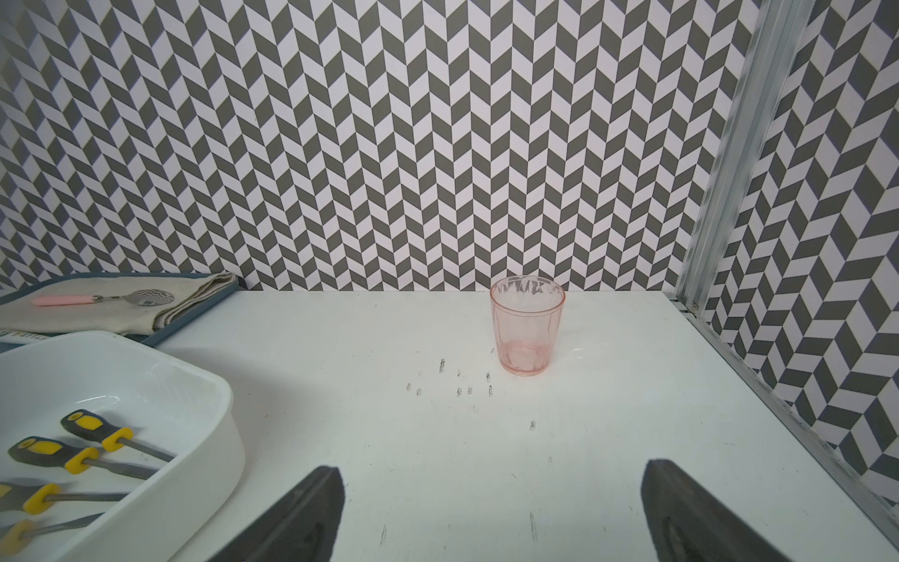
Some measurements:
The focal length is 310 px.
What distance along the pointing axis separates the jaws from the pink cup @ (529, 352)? 19.2 centimeters
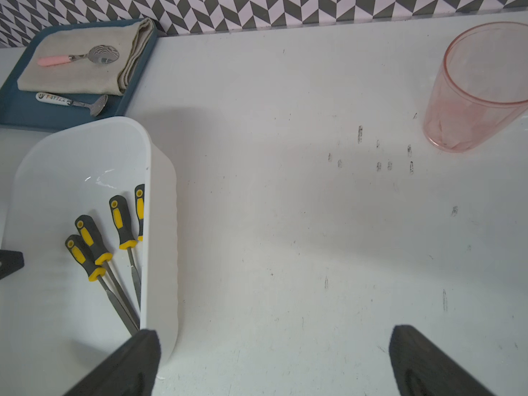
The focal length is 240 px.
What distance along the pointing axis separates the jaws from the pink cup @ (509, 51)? 16.2 centimeters
